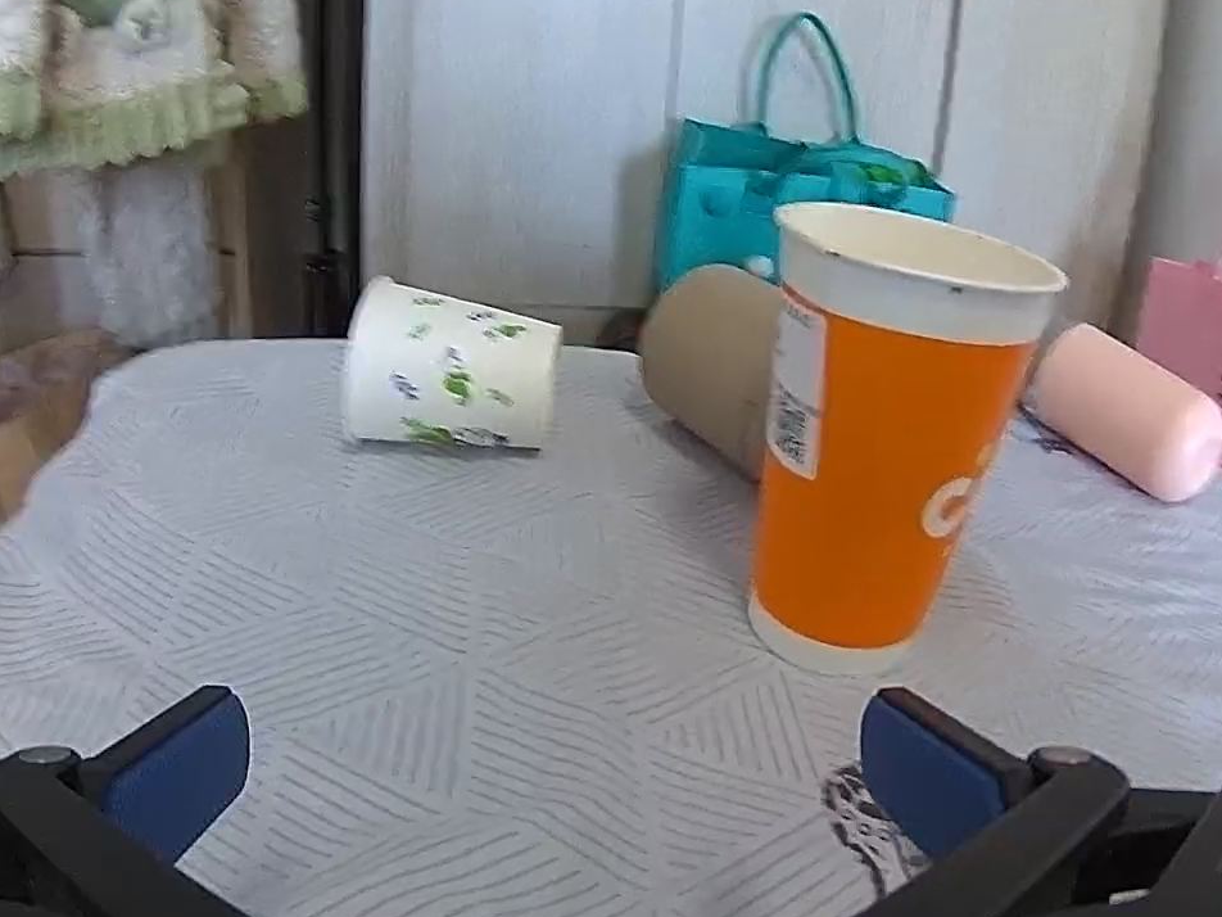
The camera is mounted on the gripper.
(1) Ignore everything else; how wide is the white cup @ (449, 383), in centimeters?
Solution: To fit around the white cup @ (449, 383), the fingers should spread 6.0 centimeters.
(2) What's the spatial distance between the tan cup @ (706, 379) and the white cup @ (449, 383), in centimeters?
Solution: The direct distance between the tan cup @ (706, 379) and the white cup @ (449, 383) works out to 10.6 centimeters.
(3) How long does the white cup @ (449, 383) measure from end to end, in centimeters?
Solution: Lengthwise, the white cup @ (449, 383) comes in at around 8.6 centimeters.
